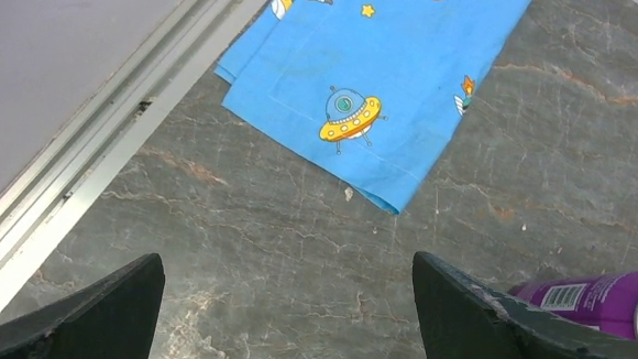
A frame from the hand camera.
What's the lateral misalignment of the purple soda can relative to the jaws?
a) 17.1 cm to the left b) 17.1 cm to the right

b

